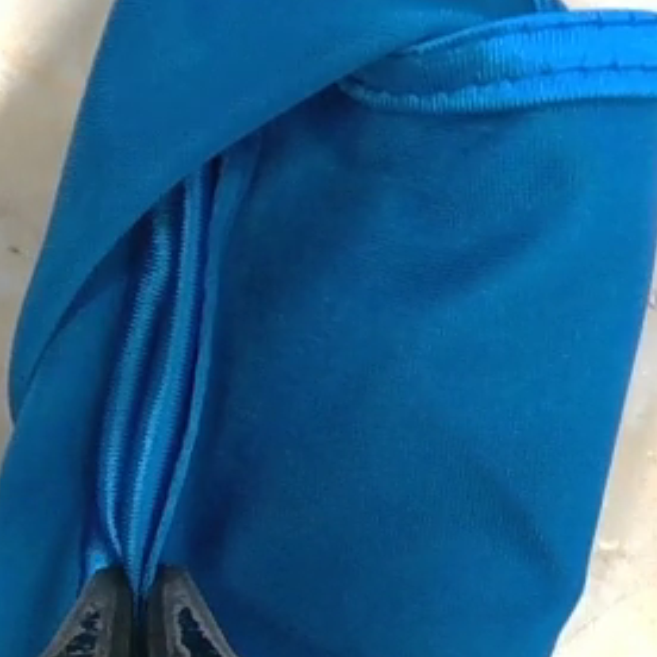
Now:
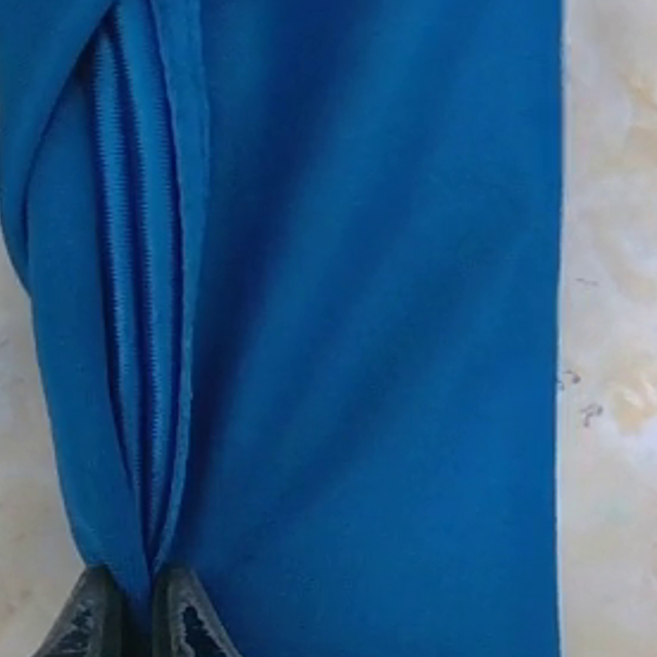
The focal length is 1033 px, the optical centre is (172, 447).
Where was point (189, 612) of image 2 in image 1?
on the gripper
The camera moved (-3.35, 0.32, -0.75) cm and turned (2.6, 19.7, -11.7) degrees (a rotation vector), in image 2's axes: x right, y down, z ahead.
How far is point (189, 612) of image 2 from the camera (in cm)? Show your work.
In image 1: it moves with the camera, so can't triangulate
Estimated depth ≈ 12.2 cm
